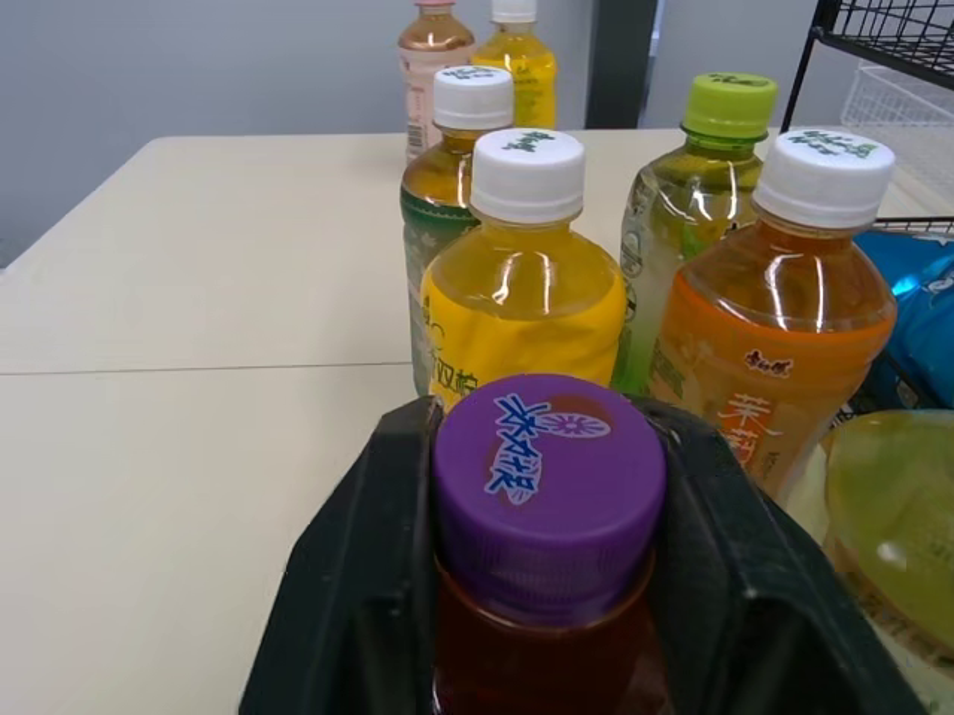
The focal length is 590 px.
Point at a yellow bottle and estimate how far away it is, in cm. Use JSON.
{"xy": [522, 297], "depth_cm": 15.6}
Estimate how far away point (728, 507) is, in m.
0.063
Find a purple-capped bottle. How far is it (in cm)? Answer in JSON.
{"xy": [552, 465], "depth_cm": 7.2}
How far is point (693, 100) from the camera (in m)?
0.207
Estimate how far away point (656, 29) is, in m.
0.700
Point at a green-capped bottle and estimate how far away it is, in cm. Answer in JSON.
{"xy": [690, 194], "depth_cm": 21.4}
